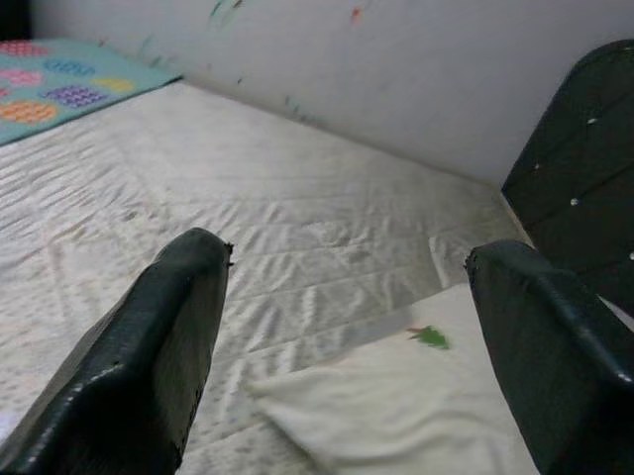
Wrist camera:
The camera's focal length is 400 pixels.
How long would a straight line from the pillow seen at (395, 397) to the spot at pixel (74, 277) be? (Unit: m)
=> Roughly 0.482 m.
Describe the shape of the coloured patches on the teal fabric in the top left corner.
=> Rounded ovals
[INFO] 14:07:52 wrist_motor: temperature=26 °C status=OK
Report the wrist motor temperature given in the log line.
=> The wrist motor temperature is 26 °C.
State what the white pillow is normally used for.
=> Resting the head on
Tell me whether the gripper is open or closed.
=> Open
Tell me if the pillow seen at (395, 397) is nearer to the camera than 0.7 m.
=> yes
